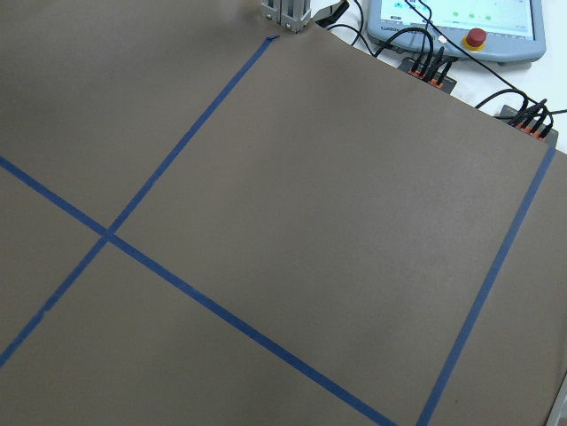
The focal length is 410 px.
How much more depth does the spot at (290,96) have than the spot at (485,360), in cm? 11.6 centimeters
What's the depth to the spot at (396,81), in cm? 55.9 centimeters
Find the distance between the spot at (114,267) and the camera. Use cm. 45.8 centimeters
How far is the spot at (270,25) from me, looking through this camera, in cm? 58.8 centimeters
